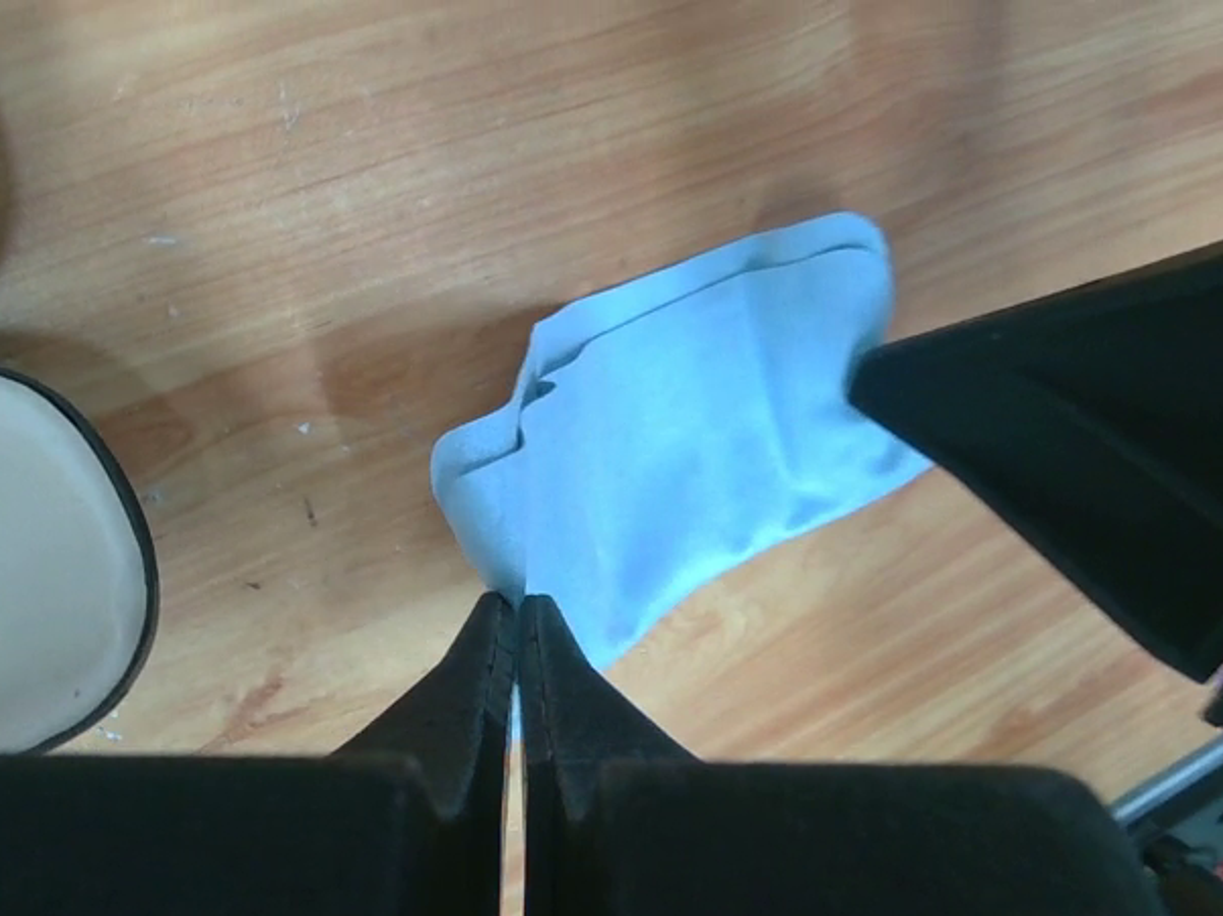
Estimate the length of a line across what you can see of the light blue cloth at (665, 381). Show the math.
True size: about 6.6 cm
Endpoints: (610, 291), (765, 546)
Size in pixels = sqrt((765 - 610)^2 + (546 - 291)^2) = 298 px
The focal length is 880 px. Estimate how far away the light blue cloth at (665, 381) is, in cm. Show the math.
Distance from the camera = focal length * true size / size in pixels = 880 * 6.6 / 298 = 19.5 cm
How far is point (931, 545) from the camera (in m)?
0.243
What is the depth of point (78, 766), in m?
0.033
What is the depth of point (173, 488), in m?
0.160
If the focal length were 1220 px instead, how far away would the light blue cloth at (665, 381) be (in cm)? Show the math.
Distance from the camera = focal length * true size / size in pixels = 1220 * 6.6 / 298 = 27.0 cm
